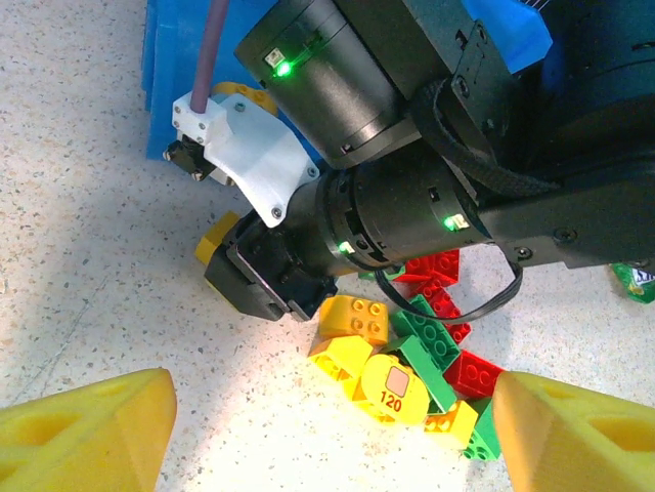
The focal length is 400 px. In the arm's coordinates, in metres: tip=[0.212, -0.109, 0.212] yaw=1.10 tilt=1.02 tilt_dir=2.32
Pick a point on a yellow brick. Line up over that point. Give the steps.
Yellow brick: at (451, 429)
Spot straight below the gripper: (183, 420)
Offset right in the picture ≈ 0.198 m
Offset up in the picture ≈ -0.004 m
Picture right, in the arm's axes = (cos(yaw), sin(yaw)) = (cos(1.10), sin(1.10)) = (0.454, 0.891)
Picture up, in the arm's axes = (-sin(yaw), cos(yaw)) = (-0.891, 0.454)
Move = offset right × picture right + offset up × picture up = 0.198 × (0.454, 0.891) + (-0.004) × (-0.891, 0.454) = (0.093, 0.175) m
New position = tip + move = (0.212, -0.109) + (0.093, 0.175) = (0.305, 0.066) m
Length of the move = √(0.093² + 0.175²) = 0.198 m
Already lined up (within 0.02 m)? 0.198 ≥ 0.02, so no
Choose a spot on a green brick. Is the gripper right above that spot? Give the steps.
Green brick: at (410, 351)
Spot straight below the gripper: (183, 420)
Offset right in the picture ≈ 0.162 m
Offset up in the picture ≈ 0.053 m
Picture right, in the arm's axes = (cos(yaw), sin(yaw)) = (cos(1.10), sin(1.10)) = (0.454, 0.891)
Picture up, in the arm's axes = (-sin(yaw), cos(yaw)) = (-0.891, 0.454)
Move = offset right × picture right + offset up × picture up = 0.162 × (0.454, 0.891) + 0.053 × (-0.891, 0.454) = (0.026, 0.168) m
New position = tip + move = (0.212, -0.109) + (0.026, 0.168) = (0.238, 0.059) m
Length of the move = √(0.026² + 0.168²) = 0.170 m
Lined up (within 0.02 m)? 0.170 ≥ 0.02, so no
